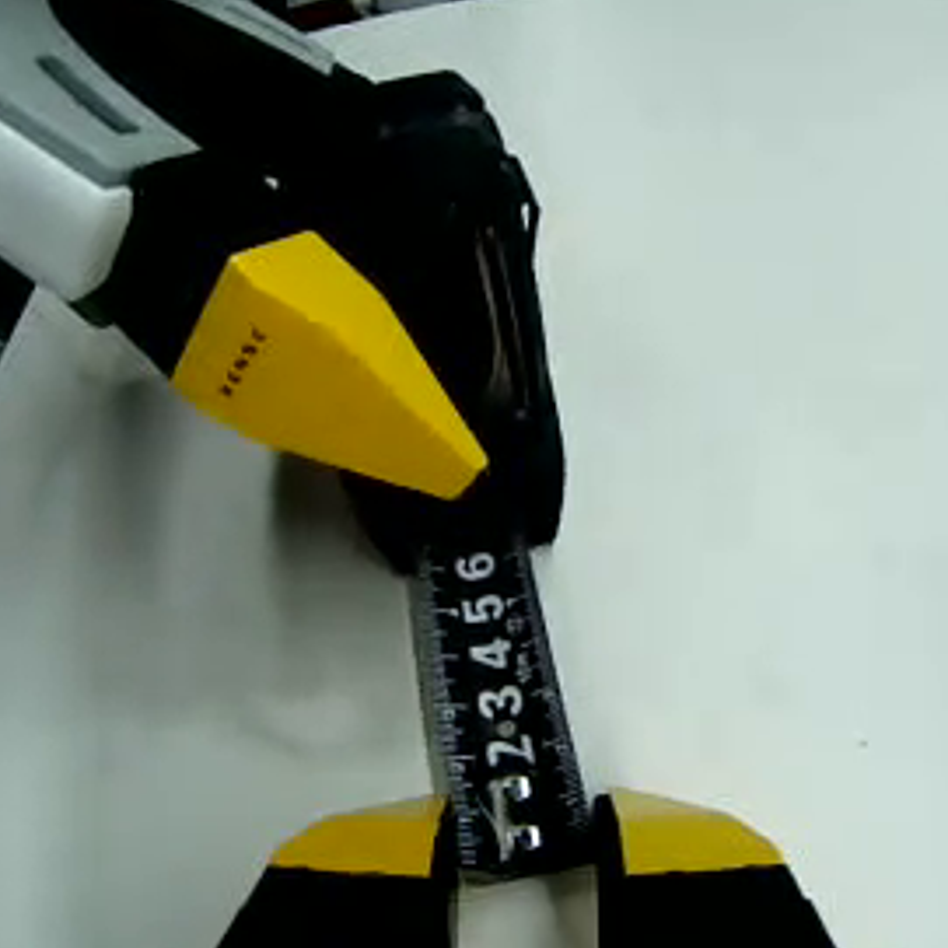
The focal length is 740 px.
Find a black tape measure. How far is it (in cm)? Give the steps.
Pixel: (480, 624)
Endpoints: (432, 725), (562, 696)
Span in pixels = sqrt((562 - 432)^2 + (725 - 696)^2) = 133 px
Physical span ≈ 2.3 cm
Depth = focal length * physical span / span in pixels = 740 * 2.3 / 133 = 12.8 cm
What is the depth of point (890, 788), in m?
0.115
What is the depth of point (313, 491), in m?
0.176
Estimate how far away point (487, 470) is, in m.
0.139
